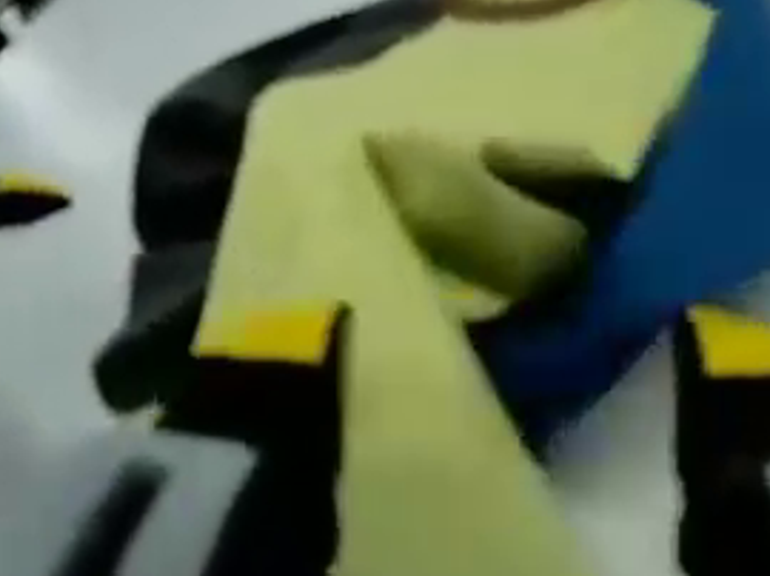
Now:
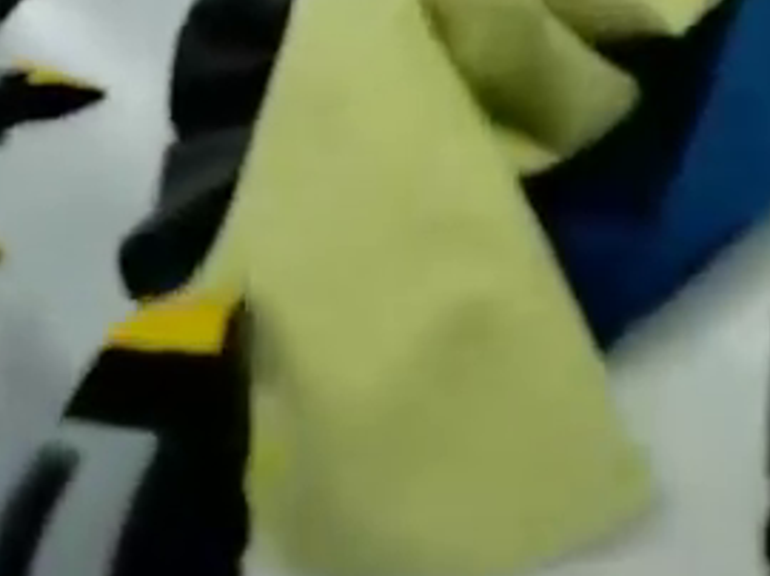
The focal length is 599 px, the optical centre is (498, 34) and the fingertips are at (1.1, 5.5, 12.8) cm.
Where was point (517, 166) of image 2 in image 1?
[461, 312]
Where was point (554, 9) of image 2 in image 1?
[495, 169]
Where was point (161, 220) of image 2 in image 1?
[133, 334]
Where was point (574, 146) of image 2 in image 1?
[519, 291]
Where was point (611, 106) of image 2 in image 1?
[556, 249]
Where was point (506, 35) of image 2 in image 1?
[448, 190]
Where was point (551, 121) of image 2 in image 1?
[496, 266]
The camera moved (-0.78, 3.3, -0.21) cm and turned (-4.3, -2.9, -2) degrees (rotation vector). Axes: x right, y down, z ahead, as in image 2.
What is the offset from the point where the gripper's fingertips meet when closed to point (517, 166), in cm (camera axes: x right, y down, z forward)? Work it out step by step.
Match in image 1: (461, 312)
Lens distortion: too large to triangulate
Depth by eye ≈ 17.8 cm
Right of the camera = (x − centre x) × depth / focal length = (517 − 498) × 17.8 / 599 = 0.6 cm
Down from the camera = (y − centre y) × depth / focal length = (166 − 34) × 17.8 / 599 = 3.9 cm
From the fingertips = (right, down, depth) − fingertips = (0.6, 3.9, 17.8) − (1.1, 5.5, 12.8) = (-0.5, -1.6, 5.0) cm
Between the fingers? no
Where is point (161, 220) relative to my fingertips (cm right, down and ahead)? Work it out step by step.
Match in image 1: (133, 334)
Lens distortion: too large to triangulate
Depth by eye ≈ 23.4 cm
Right of the camera ≈ -15.5 cm
Down from the camera ≈ 8.6 cm
From the fingertips = (right, down, depth) − fingertips = (-15.5, 8.6, 23.4) − (1.1, 5.5, 12.8) = (-16.6, 3.1, 10.6) cm
Between the fingers? no
